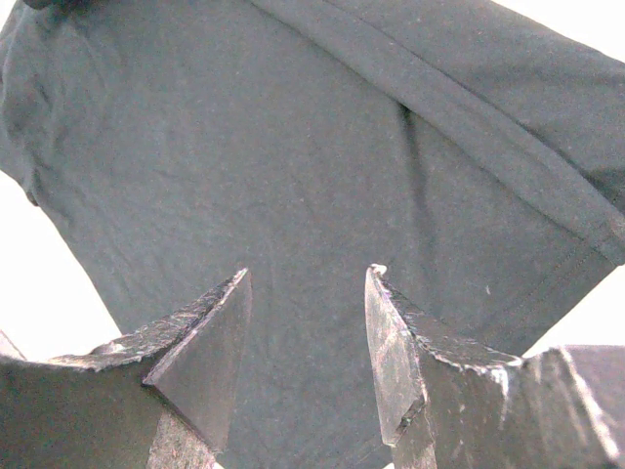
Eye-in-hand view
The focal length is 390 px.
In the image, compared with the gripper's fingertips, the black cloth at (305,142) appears higher.
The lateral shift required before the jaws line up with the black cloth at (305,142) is 0.008 meters left.
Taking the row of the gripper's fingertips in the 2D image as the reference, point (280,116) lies above it.
